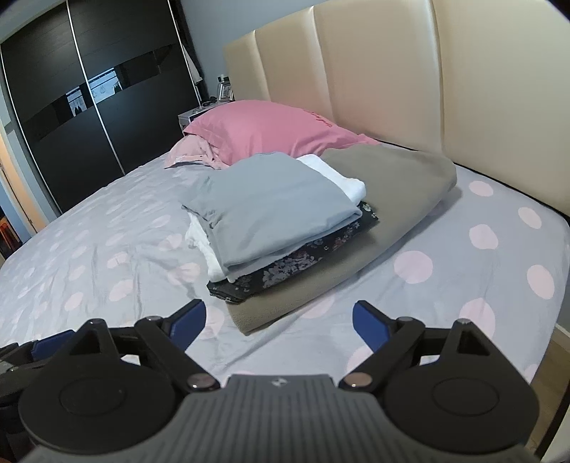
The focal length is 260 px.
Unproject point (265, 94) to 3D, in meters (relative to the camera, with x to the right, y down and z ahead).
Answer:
(-0.078, -0.780, 1.274)

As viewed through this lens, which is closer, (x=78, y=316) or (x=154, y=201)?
(x=78, y=316)

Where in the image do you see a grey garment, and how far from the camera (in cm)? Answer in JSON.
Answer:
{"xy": [274, 210], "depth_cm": 38.5}

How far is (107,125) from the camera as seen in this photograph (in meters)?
1.840

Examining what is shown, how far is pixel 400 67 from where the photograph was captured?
23.47 inches

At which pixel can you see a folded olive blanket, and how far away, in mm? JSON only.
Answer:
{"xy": [392, 185], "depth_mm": 476}

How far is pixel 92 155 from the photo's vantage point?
1.869 metres

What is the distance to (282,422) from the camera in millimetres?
44

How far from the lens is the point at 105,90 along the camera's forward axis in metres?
1.688

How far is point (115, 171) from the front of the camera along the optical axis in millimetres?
2060

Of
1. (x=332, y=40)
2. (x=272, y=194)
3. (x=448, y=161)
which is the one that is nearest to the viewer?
(x=272, y=194)

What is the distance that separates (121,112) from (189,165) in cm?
149.1

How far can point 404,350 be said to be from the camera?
0.227ft

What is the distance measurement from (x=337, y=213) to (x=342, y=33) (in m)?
0.736

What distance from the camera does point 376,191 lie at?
0.470m

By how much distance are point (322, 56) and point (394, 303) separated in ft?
2.941

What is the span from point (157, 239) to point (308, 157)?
44.2cm

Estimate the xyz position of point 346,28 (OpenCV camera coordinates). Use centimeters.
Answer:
(21.5, -69.6, 64.8)
